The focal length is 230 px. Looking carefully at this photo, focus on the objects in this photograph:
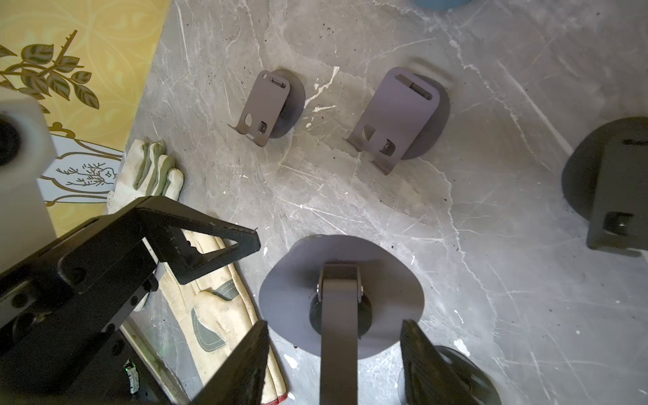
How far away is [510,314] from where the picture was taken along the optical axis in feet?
0.65

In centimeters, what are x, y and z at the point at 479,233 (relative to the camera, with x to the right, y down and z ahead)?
(13.6, 2.5, 20.8)

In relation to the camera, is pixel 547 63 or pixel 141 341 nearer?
pixel 547 63

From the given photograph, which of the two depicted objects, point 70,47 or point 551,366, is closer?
point 551,366

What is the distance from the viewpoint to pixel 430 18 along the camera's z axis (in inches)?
9.20

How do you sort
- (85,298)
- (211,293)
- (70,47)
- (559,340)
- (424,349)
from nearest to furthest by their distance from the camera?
(424,349), (85,298), (559,340), (211,293), (70,47)

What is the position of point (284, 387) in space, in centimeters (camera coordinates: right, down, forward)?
(-5.6, 20.7, 27.4)

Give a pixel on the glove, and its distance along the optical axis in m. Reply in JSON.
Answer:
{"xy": [225, 307], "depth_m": 0.299}

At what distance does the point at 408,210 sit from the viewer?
233mm

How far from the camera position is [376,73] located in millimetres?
253

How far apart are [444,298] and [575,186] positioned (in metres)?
0.14

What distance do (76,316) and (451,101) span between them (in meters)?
0.29

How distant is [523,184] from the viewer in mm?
198

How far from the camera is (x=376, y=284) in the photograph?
115 millimetres

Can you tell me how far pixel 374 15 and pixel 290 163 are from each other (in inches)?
7.23

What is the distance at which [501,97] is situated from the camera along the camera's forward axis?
0.21 meters

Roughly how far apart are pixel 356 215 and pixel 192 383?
0.35 meters

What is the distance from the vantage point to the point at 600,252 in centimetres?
17.7
